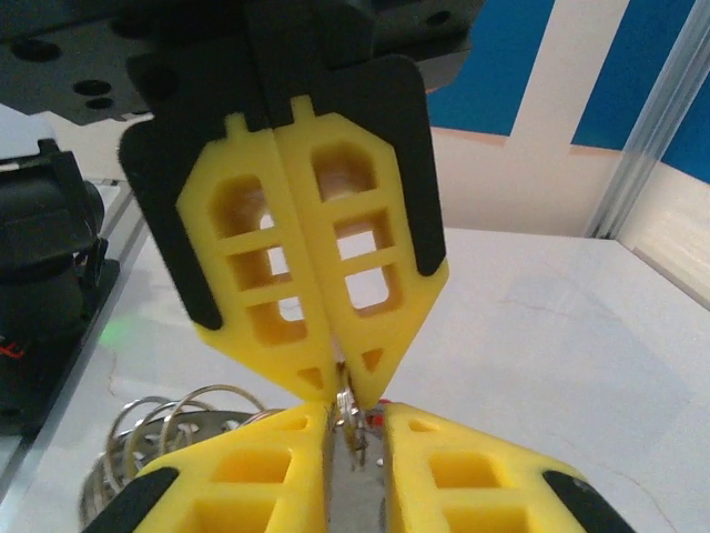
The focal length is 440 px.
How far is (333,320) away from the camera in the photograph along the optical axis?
87 mm

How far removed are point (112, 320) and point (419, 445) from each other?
378mm

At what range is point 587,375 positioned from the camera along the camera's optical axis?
41.6cm

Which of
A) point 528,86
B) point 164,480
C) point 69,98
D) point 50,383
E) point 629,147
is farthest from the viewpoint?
point 629,147

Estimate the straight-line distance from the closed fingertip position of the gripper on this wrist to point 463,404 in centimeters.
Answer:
29.4

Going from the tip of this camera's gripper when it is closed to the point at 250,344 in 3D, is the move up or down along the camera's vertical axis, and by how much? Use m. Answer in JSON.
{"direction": "up", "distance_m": 0.018}

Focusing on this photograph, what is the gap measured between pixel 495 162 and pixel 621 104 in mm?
208

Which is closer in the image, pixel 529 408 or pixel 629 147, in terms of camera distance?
pixel 529 408

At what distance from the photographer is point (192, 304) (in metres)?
0.083

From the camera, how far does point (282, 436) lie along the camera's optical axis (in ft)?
0.243

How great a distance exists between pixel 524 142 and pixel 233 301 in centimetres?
68.7

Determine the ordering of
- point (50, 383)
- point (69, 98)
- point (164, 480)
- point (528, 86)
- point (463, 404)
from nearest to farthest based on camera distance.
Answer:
1. point (164, 480)
2. point (69, 98)
3. point (50, 383)
4. point (463, 404)
5. point (528, 86)

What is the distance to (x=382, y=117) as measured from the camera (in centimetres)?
7.3

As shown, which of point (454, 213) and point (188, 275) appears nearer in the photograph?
point (188, 275)

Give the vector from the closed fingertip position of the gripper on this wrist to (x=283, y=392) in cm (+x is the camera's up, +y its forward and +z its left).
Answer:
(-6.5, 24.8, 5.6)

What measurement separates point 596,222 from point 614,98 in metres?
0.214

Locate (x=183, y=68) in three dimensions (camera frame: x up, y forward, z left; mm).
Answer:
(32, 69, 27)

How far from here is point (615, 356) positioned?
17.67 inches

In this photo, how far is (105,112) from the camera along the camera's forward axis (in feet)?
0.319

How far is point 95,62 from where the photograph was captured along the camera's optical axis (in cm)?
7.6

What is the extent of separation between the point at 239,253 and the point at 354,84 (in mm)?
37

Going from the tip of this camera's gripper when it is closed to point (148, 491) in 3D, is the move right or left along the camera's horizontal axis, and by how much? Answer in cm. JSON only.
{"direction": "left", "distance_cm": 2.9}

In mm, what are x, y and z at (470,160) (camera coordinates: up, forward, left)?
(164, 676, -183)

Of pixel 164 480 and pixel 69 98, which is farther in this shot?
pixel 69 98

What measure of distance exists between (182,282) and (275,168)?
0.028 meters

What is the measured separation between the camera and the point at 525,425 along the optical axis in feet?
1.155

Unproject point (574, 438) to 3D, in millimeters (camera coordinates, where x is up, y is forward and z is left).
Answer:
(-138, 349, -178)
